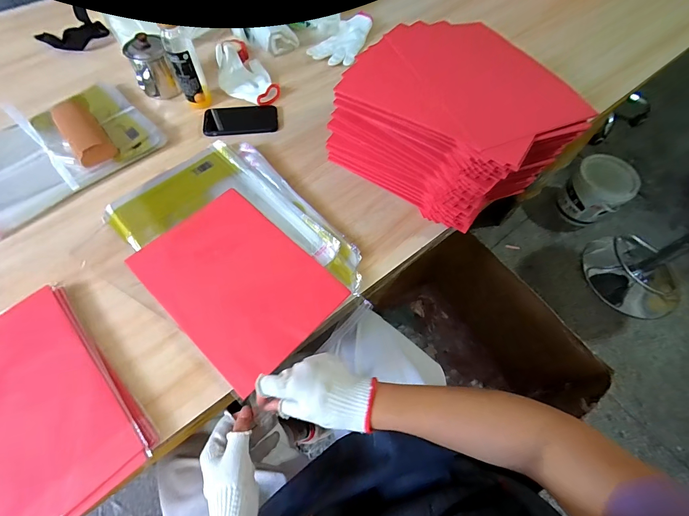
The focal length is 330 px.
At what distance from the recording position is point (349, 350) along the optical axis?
597 mm

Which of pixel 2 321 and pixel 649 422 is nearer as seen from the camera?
pixel 2 321

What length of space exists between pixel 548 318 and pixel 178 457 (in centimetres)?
85.9

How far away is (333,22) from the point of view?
83.0 centimetres

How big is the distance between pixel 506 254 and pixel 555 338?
2.242 feet

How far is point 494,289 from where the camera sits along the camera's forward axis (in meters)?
0.949

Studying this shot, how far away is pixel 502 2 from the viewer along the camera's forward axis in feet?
3.214

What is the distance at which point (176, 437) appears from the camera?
0.432m

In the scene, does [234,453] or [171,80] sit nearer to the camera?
[234,453]

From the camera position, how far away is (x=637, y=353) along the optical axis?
123.9cm

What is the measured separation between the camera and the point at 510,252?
1459mm

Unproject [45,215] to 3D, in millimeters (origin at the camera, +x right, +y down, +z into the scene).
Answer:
(-507, -72, 566)

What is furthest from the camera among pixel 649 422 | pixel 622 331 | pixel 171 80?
pixel 622 331

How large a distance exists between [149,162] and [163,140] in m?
0.058

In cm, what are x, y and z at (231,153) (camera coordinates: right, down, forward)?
(-21.1, -19.5, 62.4)

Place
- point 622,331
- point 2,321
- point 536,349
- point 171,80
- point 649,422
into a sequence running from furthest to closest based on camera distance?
point 622,331, point 649,422, point 536,349, point 171,80, point 2,321

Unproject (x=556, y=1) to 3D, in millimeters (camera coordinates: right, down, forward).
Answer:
(605, -734, 956)

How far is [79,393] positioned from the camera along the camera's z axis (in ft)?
1.437

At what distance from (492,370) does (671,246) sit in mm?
923

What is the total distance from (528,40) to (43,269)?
1.248 meters

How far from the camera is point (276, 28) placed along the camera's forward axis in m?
0.786

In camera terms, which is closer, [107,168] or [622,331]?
[107,168]

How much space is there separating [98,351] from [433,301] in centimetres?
108.3
